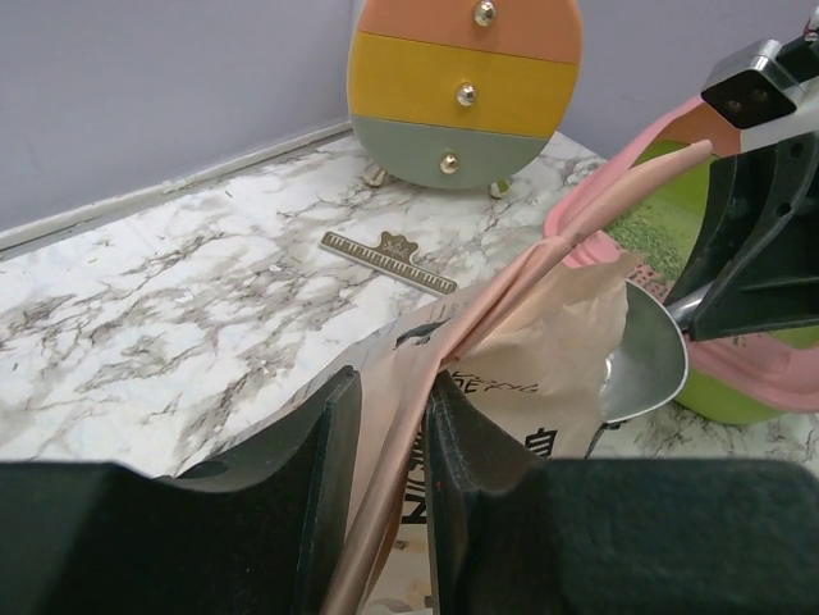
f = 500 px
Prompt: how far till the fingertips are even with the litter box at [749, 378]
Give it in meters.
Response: 0.120 meters

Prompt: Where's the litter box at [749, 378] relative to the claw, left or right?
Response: right

